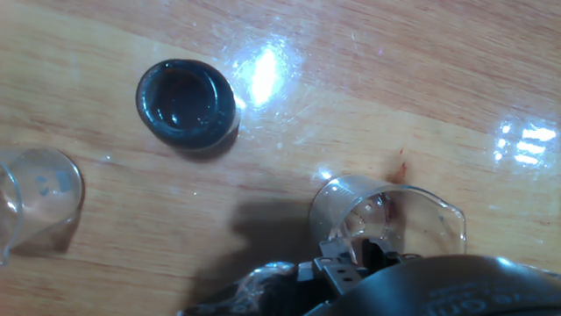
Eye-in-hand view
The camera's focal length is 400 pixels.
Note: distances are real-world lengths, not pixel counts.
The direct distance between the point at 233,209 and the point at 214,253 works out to 0.038 m.
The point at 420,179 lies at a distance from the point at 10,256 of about 0.330 m.
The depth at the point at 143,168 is 0.310 m.
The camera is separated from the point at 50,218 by 0.261 m.
